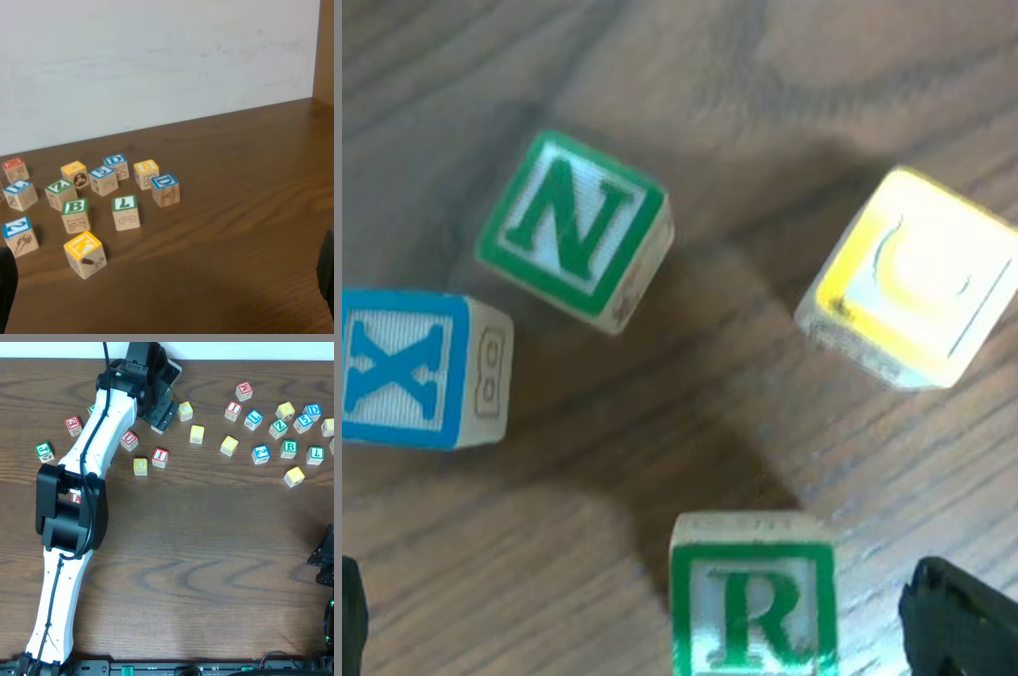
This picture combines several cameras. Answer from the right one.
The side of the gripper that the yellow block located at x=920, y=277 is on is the right.
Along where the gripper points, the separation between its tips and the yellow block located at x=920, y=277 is 4.2 centimeters.
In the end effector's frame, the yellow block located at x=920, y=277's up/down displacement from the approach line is 3.4 centimeters up.
